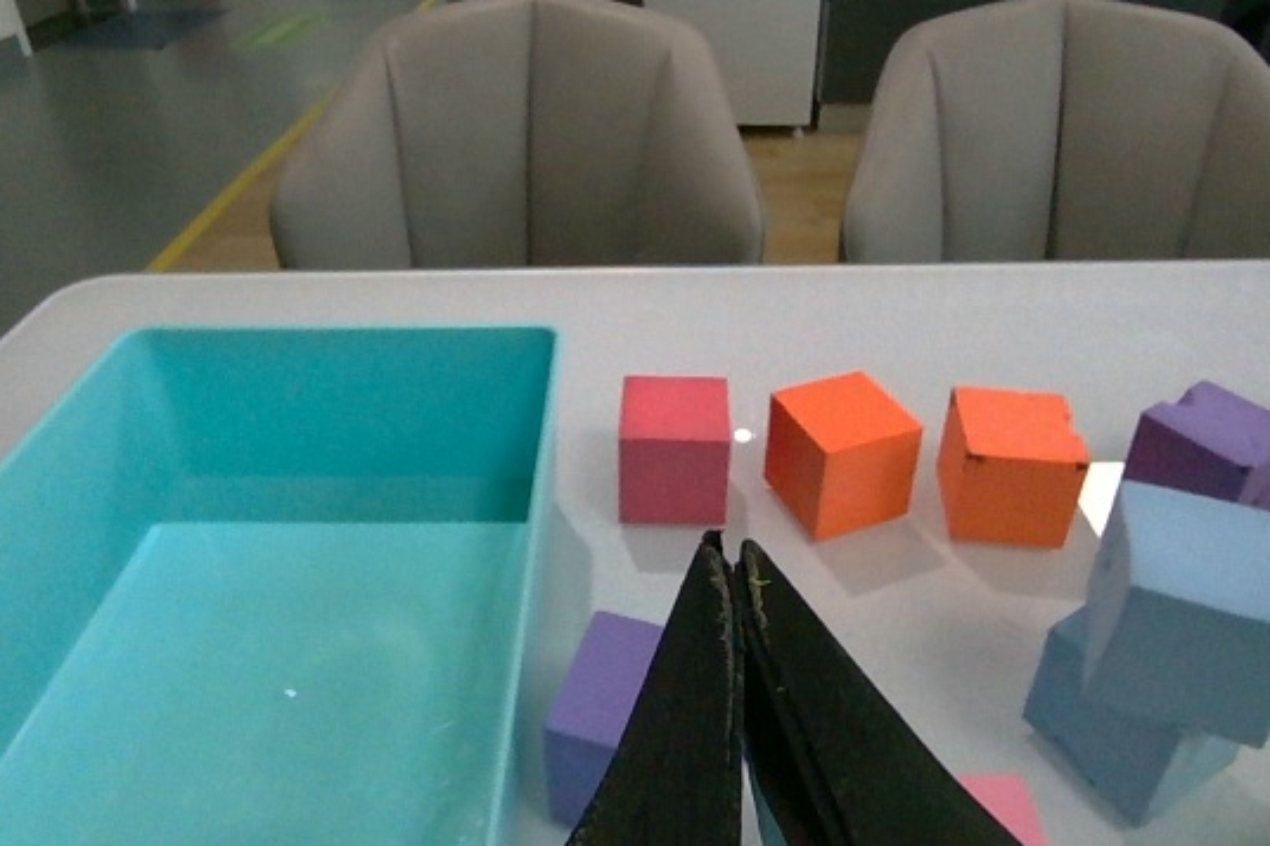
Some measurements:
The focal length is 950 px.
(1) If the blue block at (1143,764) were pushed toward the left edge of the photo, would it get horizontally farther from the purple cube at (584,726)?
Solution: no
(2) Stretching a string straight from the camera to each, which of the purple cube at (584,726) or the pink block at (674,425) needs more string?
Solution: the pink block
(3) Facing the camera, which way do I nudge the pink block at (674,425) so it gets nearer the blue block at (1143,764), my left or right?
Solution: left
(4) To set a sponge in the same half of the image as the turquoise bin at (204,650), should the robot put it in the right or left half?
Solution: left
